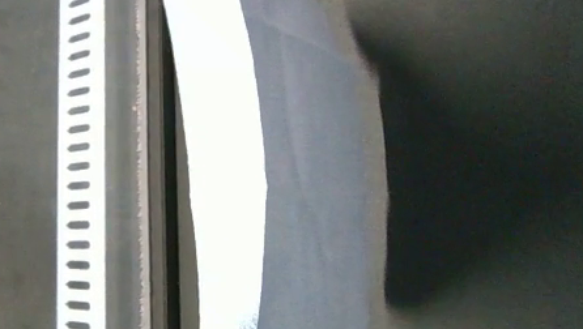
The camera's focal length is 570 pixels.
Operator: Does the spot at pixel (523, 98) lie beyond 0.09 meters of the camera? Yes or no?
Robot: yes
